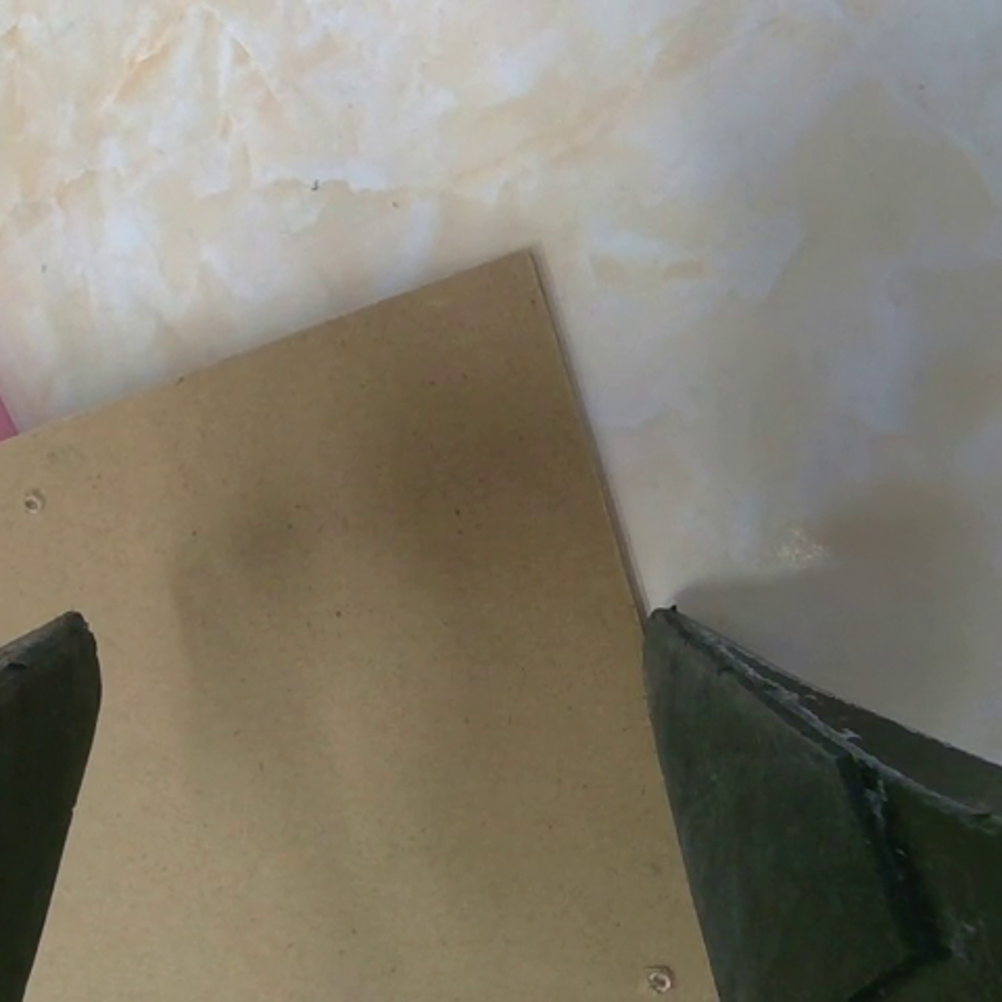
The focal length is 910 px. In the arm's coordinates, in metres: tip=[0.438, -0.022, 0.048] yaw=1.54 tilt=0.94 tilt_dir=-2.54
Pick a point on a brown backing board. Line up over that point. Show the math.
Brown backing board: at (372, 823)
Going straight down, the gripper lands at: (435, 608)
Offset right in the picture ≈ -0.011 m
Offset up in the picture ≈ -0.043 m
Picture right, in the arm's axes = (cos(yaw), sin(yaw)) = (cos(1.54), sin(1.54)) = (0.031, 1.000)
Picture up, in the arm's axes = (-sin(yaw), cos(yaw)) = (-1.000, 0.031)
Move = offset right × picture right + offset up × picture up = -0.011 × (0.031, 1.000) + (-0.043) × (-1.000, 0.031) = (0.043, -0.012) m
Target = tip + move = (0.438, -0.022) + (0.043, -0.012) = (0.481, -0.034) m
Length of the move = √(0.043² + (-0.012)²) = 0.045 m
Lined up before the move (within 0.02 m)? 0.045 ≥ 0.02, so no
